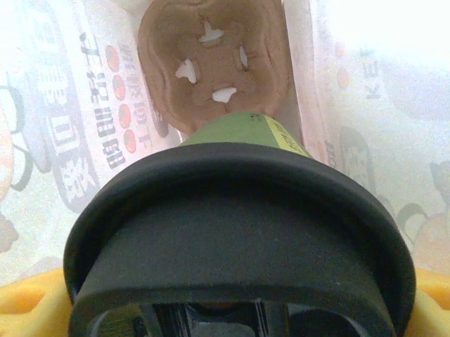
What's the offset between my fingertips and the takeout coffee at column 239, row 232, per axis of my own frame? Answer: To get to the takeout coffee at column 239, row 232: 1 millimetre to the right, 40 millimetres up and 28 millimetres back.
